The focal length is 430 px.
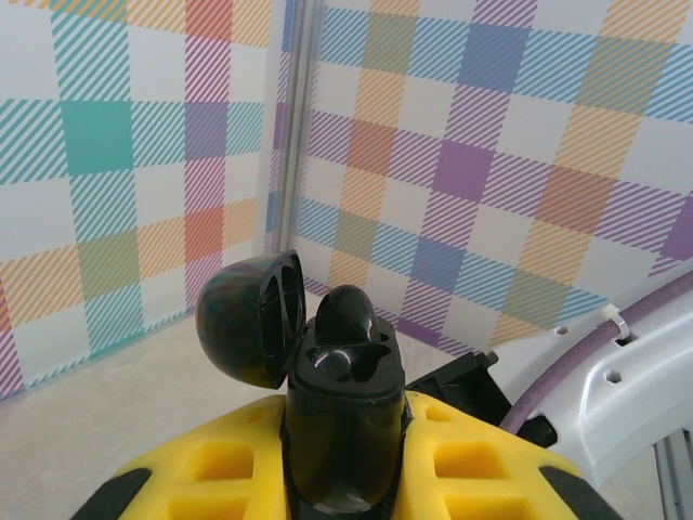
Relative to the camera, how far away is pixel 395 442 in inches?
2.66

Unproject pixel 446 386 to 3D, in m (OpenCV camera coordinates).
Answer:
(0.053, 0.062, 0.211)

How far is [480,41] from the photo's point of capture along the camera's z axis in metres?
0.65

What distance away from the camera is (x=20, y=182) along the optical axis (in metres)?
0.47

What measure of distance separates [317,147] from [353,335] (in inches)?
31.62

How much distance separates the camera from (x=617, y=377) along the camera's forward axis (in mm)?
180

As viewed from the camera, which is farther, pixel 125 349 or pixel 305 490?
pixel 125 349

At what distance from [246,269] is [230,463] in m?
0.03

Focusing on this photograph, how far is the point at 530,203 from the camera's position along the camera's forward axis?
0.68 meters

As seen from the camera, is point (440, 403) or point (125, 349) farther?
point (125, 349)

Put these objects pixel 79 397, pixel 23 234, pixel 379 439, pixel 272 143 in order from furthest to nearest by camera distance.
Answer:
1. pixel 272 143
2. pixel 79 397
3. pixel 23 234
4. pixel 379 439

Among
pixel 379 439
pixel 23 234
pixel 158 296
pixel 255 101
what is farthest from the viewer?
pixel 255 101

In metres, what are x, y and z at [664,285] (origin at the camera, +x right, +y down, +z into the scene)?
(0.151, 0.011, 0.196)

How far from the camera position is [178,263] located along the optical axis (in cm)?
71.4

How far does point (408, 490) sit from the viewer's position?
2.24 inches

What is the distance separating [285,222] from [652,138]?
643mm

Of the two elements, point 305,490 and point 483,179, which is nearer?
point 305,490

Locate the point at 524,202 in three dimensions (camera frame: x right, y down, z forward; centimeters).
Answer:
(29.6, -9.5, 67.9)

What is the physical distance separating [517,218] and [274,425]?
695 millimetres

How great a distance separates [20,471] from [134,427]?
4.36 inches

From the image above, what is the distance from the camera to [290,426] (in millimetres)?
68

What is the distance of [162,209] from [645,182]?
0.70m

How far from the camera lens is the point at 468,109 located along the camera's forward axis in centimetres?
68.3
